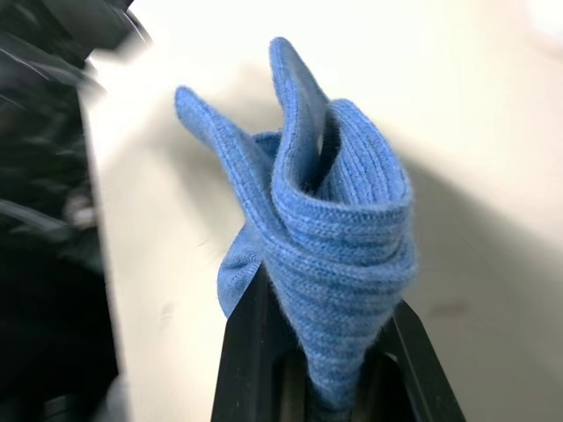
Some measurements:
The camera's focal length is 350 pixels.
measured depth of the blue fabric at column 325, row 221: 5.3 centimetres
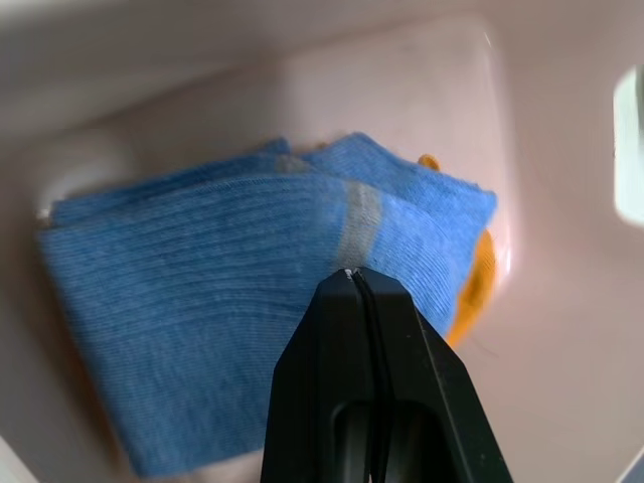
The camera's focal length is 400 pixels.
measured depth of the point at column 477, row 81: 18.9 centimetres
